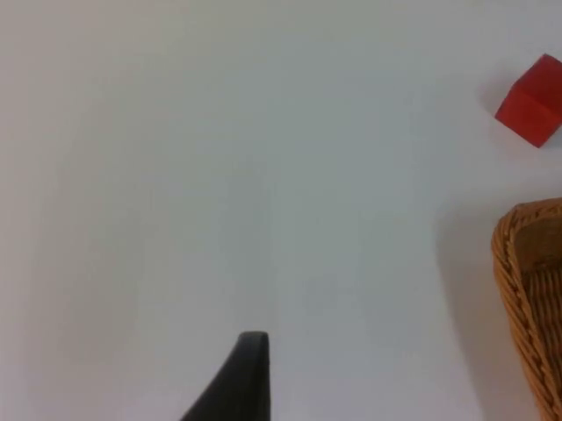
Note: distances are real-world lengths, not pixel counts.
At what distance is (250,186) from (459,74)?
0.23m

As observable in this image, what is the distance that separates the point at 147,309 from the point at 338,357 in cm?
15.4

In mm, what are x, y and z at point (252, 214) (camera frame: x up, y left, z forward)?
(5, 28, 460)

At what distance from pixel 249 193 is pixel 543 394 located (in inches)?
10.50

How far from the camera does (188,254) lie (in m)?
0.45

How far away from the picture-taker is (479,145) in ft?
1.59

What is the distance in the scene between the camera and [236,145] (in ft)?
1.60

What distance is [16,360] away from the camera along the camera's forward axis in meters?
0.41

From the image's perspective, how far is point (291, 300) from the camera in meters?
0.43

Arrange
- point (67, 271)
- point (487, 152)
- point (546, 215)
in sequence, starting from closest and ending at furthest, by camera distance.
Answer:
1. point (546, 215)
2. point (67, 271)
3. point (487, 152)

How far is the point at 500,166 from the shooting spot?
1.559 feet

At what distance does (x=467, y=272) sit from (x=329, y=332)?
123 mm

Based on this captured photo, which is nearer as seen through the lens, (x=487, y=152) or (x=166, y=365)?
(x=166, y=365)

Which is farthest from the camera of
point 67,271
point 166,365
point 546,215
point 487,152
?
point 487,152

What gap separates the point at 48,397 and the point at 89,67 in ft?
1.00

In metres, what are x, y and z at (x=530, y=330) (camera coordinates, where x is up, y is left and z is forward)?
(-0.072, -0.160, 0.354)

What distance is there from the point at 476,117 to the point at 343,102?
122 millimetres

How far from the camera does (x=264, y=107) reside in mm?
504

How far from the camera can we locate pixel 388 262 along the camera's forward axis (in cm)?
44.0

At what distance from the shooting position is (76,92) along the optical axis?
514 mm

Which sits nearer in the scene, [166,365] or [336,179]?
[166,365]

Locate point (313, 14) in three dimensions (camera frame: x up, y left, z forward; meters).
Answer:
(0.209, -0.030, 0.550)
